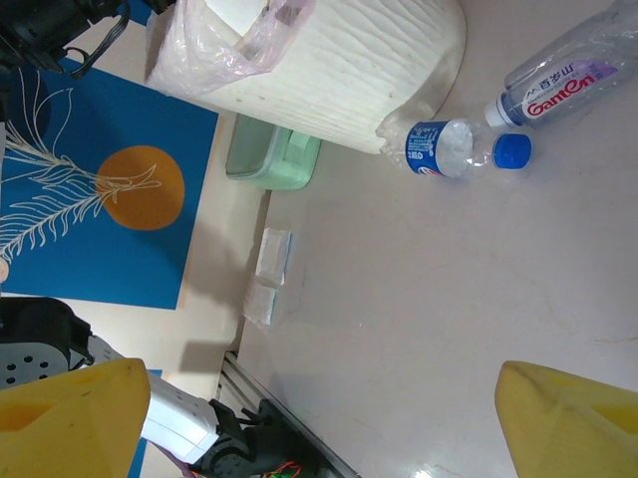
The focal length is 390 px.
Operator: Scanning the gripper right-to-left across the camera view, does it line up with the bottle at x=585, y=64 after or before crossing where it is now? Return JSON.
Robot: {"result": "before"}
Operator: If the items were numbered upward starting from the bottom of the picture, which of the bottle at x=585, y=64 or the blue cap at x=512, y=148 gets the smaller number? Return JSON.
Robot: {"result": "the blue cap"}
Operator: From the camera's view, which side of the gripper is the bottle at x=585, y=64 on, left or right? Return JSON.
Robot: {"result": "right"}
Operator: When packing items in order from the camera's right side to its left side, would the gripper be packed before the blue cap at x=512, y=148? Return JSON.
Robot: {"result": "no"}
